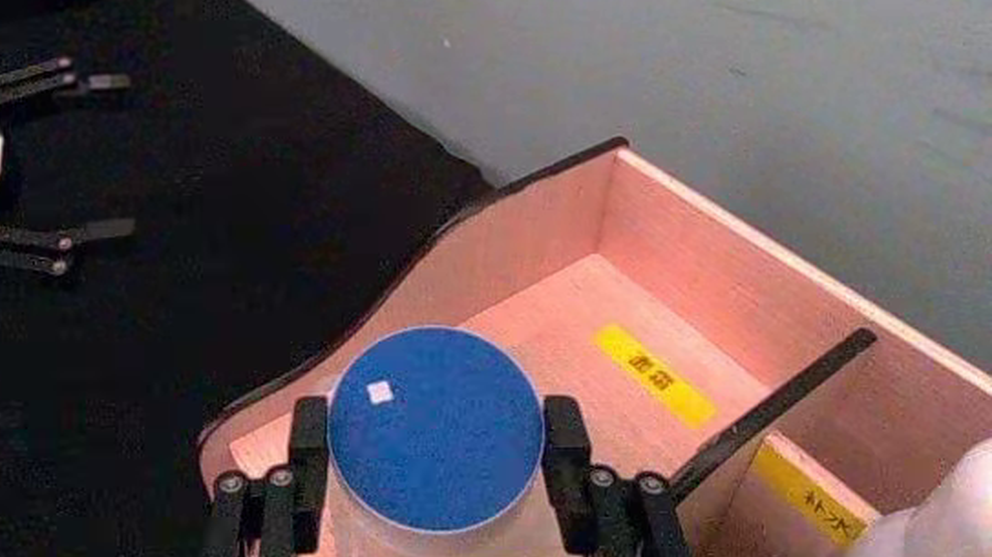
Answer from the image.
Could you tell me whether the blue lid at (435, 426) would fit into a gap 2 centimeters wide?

no

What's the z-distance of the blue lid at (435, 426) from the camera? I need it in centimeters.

about 15.2 centimeters

